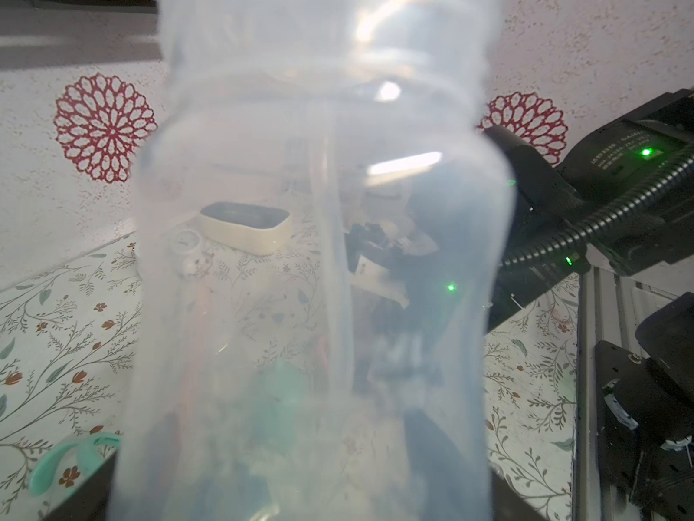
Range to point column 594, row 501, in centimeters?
roughly 32.2 cm
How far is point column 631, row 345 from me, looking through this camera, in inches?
roughly 19.4 in
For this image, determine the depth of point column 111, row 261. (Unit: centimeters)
roughly 44.3 cm
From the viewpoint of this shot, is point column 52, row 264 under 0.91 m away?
yes
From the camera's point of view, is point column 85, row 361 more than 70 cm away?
no
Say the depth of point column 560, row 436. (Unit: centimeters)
roughly 36.5 cm
